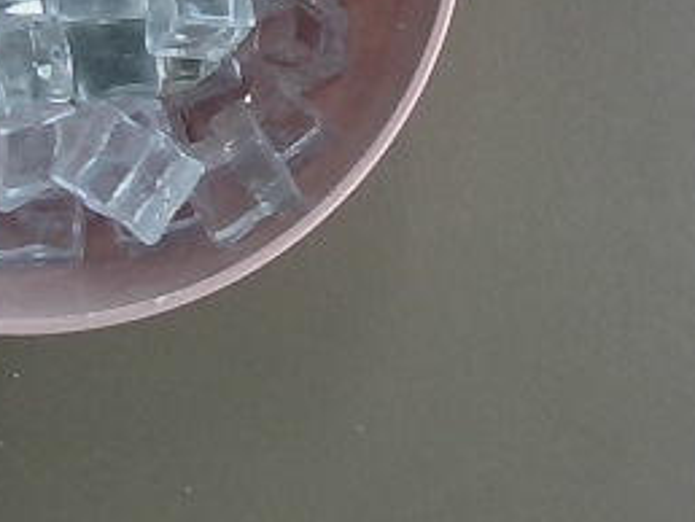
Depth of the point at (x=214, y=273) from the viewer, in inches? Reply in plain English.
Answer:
The camera is separated from the point at (x=214, y=273) by 11.2 in.
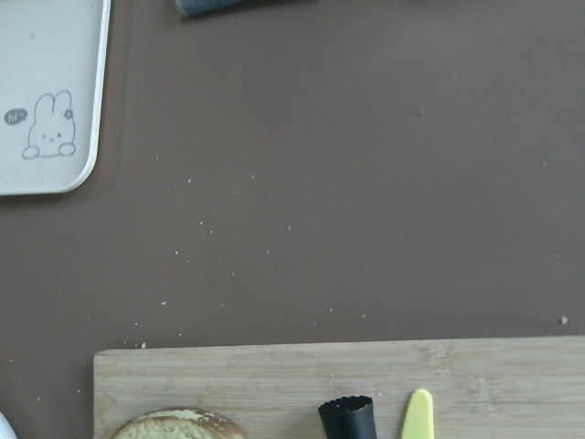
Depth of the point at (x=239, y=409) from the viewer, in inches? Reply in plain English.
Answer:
The camera is separated from the point at (x=239, y=409) by 11.1 in.
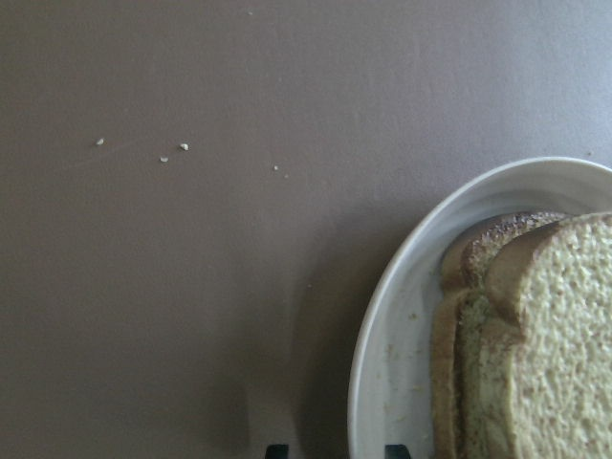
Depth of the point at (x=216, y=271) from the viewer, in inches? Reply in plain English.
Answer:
The camera is separated from the point at (x=216, y=271) by 6.5 in.
